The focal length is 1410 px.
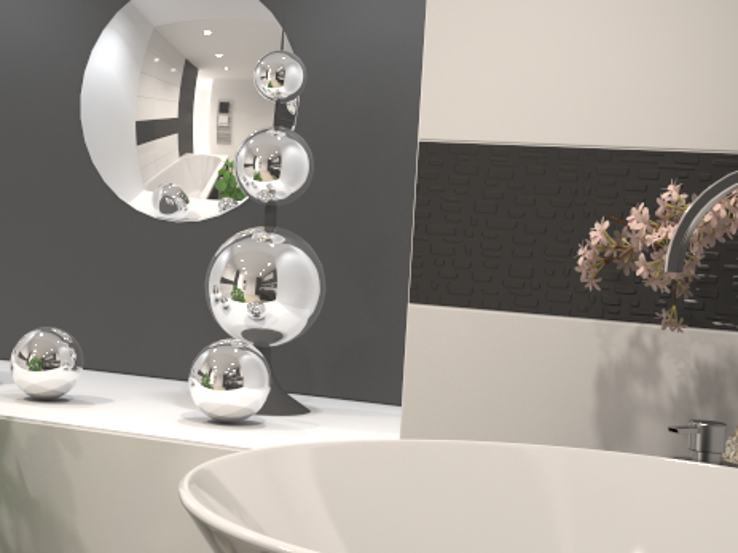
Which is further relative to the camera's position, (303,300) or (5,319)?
(5,319)

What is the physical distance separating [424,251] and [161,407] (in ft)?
2.80

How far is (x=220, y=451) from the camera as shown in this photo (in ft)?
8.39

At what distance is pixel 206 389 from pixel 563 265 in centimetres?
80

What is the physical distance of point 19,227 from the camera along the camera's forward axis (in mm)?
3677

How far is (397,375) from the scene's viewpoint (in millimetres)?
3306

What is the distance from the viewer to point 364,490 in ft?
3.96

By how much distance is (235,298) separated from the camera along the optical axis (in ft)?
9.76

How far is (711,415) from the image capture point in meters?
2.25

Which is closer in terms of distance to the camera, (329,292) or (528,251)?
(528,251)

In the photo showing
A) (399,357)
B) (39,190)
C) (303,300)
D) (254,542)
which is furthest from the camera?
(39,190)

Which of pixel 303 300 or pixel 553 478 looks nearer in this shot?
pixel 553 478

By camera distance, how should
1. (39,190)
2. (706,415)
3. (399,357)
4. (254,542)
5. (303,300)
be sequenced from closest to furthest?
(254,542)
(706,415)
(303,300)
(399,357)
(39,190)

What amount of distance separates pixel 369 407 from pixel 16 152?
3.92ft

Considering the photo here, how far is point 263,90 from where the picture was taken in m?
3.04

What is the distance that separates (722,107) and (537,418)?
0.58 meters

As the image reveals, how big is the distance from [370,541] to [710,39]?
4.39ft

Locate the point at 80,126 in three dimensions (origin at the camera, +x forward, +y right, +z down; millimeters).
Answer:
(3613, -746, -386)

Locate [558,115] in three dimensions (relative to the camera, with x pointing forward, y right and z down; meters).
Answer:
(2.33, 0.31, -0.27)

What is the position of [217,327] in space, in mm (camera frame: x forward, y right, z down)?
(3472, -370, 123)

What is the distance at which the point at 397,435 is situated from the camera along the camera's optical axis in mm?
2827

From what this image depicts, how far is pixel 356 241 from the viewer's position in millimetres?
3341

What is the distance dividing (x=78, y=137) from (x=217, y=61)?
0.46 metres
